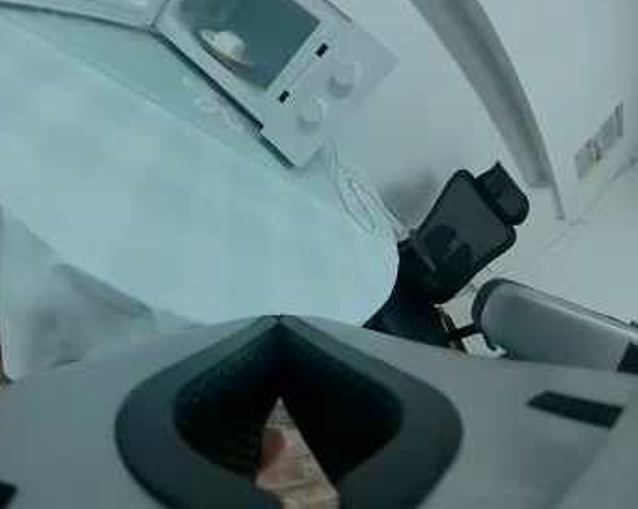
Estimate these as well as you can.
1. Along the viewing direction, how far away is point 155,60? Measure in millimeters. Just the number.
355
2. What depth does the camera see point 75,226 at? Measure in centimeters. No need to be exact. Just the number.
16
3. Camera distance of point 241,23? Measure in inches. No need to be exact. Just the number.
15
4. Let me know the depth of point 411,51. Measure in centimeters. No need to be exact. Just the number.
94
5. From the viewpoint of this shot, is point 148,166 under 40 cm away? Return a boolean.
True
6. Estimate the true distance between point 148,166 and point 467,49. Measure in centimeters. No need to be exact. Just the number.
137
